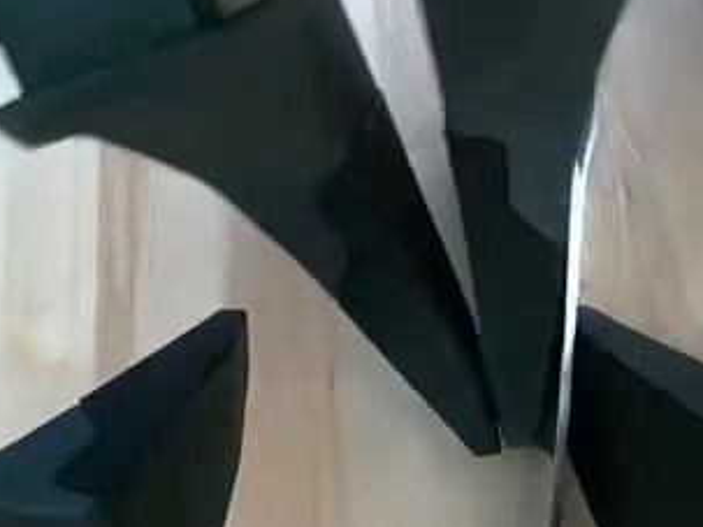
How much depth separates the point at x=356, y=198 from the point at x=314, y=335?
5.1 centimeters
How much depth separates the point at x=615, y=372 from the point at x=648, y=66?
2.5 centimeters
For this image, determine the depth of the point at x=298, y=70.
7.7 centimeters
